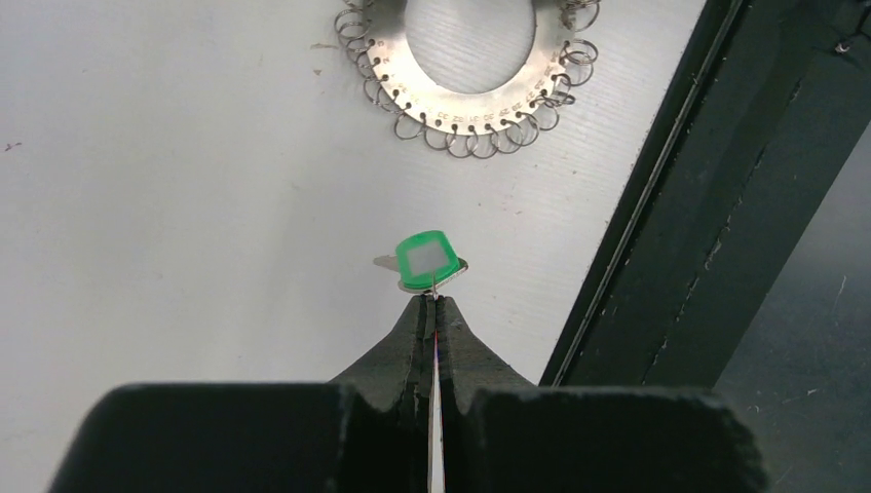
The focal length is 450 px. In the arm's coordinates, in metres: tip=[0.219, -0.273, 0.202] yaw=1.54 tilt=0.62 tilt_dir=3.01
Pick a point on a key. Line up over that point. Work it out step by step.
Key: at (426, 259)
Where the gripper would land: (422, 212)
Gap right in the picture ≈ -0.003 m
Gap up in the picture ≈ 0.010 m (measured parallel to the ground, though from here the point appears below the landing spot)
Picture right, in the arm's axes = (cos(yaw), sin(yaw)) = (cos(1.54), sin(1.54)) = (0.031, 1.000)
Picture up, in the arm's axes = (-sin(yaw), cos(yaw)) = (-1.000, 0.031)
Move = gap right × picture right + gap up × picture up = -0.003 × (0.031, 1.000) + 0.010 × (-1.000, 0.031) = (-0.010, -0.003) m
Target = tip + move = (0.219, -0.273) + (-0.010, -0.003) = (0.209, -0.276) m
Length of the move = √((-0.010)² + (-0.003)²) = 0.010 m
Lined up before the move (within 0.02 m)? 0.010 < 0.02, so yes
